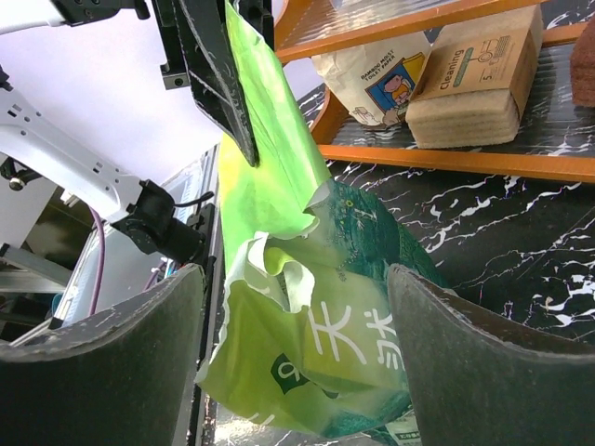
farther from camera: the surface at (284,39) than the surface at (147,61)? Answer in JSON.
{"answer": false}
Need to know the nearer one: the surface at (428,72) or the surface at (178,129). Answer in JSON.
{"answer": "surface at (428,72)"}
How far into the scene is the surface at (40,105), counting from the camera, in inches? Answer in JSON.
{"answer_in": 29.3}
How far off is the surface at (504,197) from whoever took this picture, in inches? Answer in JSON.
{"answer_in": 13.5}
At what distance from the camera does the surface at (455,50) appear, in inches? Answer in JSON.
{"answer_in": 15.0}
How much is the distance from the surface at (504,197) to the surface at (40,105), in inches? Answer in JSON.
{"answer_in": 34.0}
